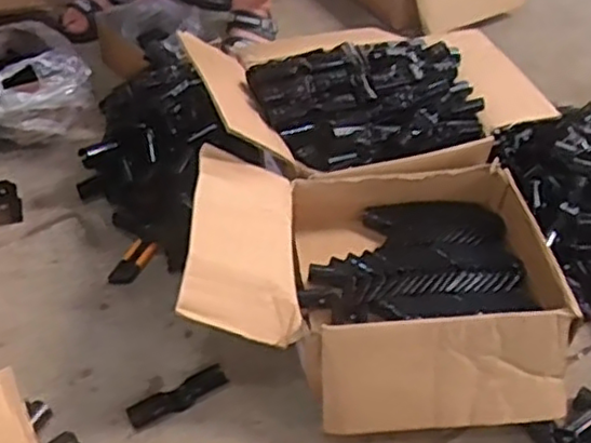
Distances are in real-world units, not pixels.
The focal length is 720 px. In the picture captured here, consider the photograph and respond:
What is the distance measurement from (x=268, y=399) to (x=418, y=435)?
7.54 inches

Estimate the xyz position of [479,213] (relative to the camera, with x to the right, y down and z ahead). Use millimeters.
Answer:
(268, -12, 1046)

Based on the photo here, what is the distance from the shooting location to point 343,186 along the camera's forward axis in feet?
3.412

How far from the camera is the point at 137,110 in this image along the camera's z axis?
3.695ft

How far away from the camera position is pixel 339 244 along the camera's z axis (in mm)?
1019

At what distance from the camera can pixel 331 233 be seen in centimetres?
105.1

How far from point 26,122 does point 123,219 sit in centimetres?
25.6

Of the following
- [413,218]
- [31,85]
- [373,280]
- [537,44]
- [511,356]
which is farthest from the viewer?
[537,44]

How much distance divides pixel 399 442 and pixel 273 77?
55.1 centimetres

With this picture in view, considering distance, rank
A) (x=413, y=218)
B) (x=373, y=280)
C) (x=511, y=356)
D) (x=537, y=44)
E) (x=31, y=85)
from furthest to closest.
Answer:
(x=537, y=44) → (x=31, y=85) → (x=413, y=218) → (x=373, y=280) → (x=511, y=356)

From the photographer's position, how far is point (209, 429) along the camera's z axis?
2.860 ft

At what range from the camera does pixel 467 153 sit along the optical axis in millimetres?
1082

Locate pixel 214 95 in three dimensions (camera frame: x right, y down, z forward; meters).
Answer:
(-0.111, -0.173, 0.985)

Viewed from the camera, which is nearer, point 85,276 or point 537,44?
point 85,276

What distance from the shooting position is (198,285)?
810mm

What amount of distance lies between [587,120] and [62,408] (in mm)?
991

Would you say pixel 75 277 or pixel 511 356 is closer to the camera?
pixel 511 356

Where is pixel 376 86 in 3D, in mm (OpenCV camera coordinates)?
(123, -204, 1089)

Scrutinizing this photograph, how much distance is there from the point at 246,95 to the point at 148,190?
204mm

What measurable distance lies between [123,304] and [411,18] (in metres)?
0.957

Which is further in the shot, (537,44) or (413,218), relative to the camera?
(537,44)

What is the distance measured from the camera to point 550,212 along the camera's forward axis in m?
1.101

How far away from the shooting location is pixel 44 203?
1136mm
